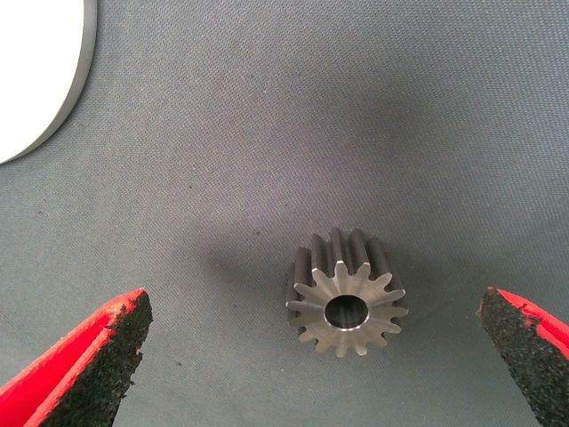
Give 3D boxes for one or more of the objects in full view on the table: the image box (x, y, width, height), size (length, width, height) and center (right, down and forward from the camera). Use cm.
metal gear: [286, 229, 122, 128]; [4.0, 3.8, 2.5]; [2.1, 2.8, 12.8] cm

